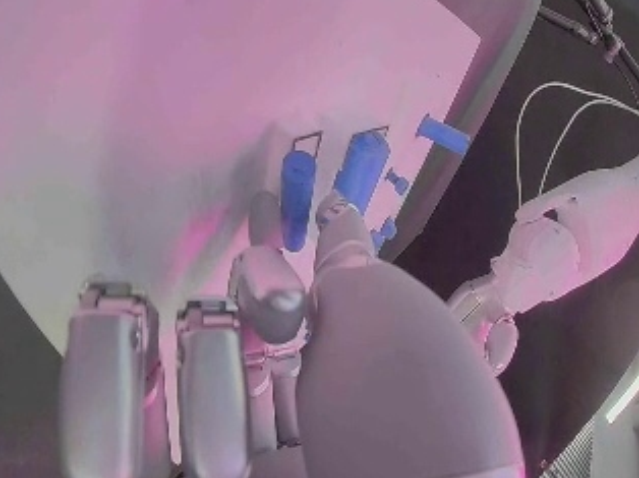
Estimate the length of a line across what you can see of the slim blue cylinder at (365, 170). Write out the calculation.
Physical size ≈ 2.1 cm
Opposite edges: (344, 162), (380, 176)
Size in pixels = √((380 − 344)² + (176 − 162)²) = 39 px
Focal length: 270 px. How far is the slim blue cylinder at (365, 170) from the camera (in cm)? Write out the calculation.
Depth = focal length × physical size / size in pixels = 270 × 2.1 / 39 = 14.5 cm
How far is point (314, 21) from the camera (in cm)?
8.9
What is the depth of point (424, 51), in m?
0.163
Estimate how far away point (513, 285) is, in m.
0.307
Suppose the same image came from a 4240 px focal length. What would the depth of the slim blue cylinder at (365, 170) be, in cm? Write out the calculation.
Depth = focal length × physical size / size in pixels = 4240 × 2.1 / 39 = 228.3 cm
